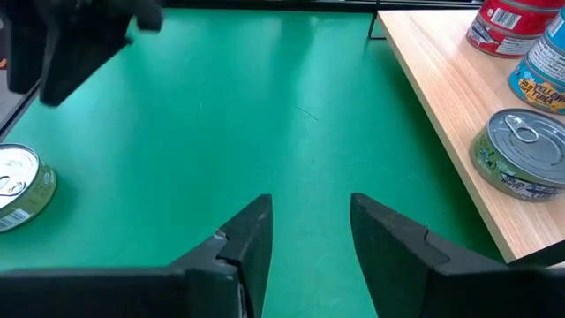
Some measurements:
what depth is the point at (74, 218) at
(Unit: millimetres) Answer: It's roughly 278 millimetres from the lens.
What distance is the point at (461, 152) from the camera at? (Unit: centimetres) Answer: About 28.4 centimetres from the camera.
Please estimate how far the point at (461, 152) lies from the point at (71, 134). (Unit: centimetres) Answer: It comes to 43.7 centimetres.
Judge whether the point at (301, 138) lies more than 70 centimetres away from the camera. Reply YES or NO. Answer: NO.
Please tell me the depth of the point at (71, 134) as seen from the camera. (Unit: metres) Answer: Roughly 0.344 metres from the viewpoint.
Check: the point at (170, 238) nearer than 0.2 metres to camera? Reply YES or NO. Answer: NO.
